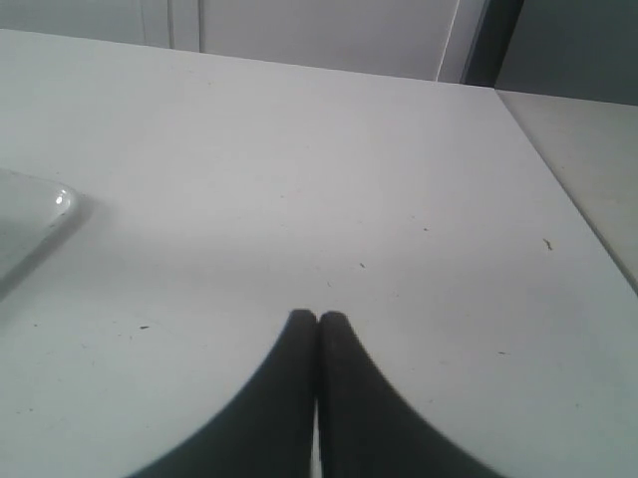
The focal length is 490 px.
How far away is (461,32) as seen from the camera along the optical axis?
1.059 m

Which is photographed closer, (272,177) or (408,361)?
(408,361)

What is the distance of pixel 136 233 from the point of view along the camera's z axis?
37.7cm

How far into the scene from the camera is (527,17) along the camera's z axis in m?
0.979

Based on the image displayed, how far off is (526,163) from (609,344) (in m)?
0.244

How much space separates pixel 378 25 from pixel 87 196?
2.673 feet

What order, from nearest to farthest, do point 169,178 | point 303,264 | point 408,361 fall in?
1. point 408,361
2. point 303,264
3. point 169,178

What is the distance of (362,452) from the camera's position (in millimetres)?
64

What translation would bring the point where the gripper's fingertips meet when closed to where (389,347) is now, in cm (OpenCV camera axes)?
(4.7, 5.2, 19.7)

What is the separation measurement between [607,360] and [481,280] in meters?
0.095

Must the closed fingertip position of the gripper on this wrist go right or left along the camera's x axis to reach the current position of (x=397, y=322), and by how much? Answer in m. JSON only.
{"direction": "right", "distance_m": 0.055}

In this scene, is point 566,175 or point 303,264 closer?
point 303,264

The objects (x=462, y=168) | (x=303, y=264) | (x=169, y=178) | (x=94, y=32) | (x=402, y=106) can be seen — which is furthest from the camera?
(x=94, y=32)

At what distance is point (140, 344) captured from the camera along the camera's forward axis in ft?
0.982

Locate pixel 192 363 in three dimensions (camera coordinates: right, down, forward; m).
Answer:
(-0.074, 0.087, 0.292)

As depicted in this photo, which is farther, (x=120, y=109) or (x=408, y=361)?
(x=120, y=109)

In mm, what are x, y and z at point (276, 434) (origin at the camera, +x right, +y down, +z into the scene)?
(-6, 30, 67)

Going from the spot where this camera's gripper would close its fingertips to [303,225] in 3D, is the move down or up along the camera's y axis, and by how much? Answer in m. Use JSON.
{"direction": "up", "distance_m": 0.025}

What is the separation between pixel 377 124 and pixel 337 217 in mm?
191

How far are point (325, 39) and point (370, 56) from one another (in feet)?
0.348

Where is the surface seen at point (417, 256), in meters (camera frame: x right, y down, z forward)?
(0.080, 0.031, 0.392)

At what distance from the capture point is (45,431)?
25.1 cm

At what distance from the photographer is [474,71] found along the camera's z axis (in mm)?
1086

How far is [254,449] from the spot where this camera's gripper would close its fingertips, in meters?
0.057

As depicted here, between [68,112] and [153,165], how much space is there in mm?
139

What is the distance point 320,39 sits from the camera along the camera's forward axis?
106.3 centimetres

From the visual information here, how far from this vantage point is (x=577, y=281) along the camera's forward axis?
389mm
